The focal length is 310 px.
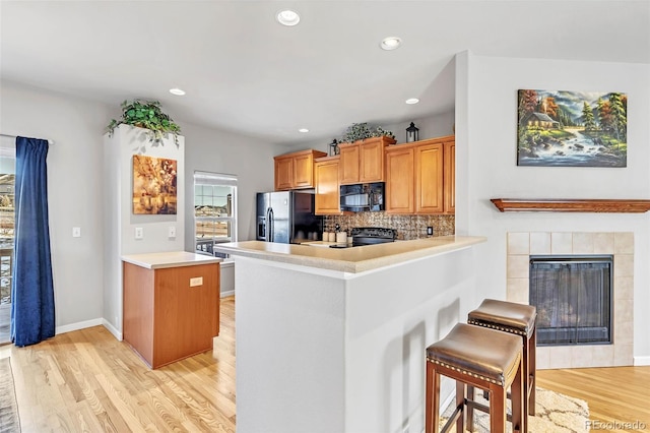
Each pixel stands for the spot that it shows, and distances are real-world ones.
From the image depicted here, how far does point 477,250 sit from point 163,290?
8.89ft

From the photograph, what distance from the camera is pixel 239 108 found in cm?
375

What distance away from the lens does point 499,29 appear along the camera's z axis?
85.8 inches

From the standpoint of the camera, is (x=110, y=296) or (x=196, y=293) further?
(x=110, y=296)

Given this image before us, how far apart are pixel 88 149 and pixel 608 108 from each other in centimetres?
519

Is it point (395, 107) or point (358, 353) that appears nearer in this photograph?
point (358, 353)

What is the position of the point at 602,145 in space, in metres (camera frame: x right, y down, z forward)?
(2.36, -0.60, 2.63)

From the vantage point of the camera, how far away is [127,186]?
3250 mm

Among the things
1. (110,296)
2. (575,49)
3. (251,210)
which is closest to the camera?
(575,49)

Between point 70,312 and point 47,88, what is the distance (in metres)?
2.38

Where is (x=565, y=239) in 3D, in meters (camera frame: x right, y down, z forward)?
(2.05, 0.20, 2.65)

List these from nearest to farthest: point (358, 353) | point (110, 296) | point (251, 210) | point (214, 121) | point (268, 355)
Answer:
point (358, 353) < point (268, 355) < point (110, 296) < point (214, 121) < point (251, 210)

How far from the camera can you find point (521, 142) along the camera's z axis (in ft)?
8.54

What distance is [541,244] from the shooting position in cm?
264

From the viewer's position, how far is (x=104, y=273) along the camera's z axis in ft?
11.9

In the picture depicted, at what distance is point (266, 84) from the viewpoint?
3.07 metres

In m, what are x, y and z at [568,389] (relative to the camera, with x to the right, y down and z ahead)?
(1.82, 1.30, 2.32)

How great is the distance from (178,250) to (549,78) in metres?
4.11

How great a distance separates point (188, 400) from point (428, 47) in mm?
3137

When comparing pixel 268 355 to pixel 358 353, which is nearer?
pixel 358 353

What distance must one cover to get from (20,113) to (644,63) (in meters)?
5.81

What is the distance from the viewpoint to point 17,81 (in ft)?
9.91

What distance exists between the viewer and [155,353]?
2633 millimetres
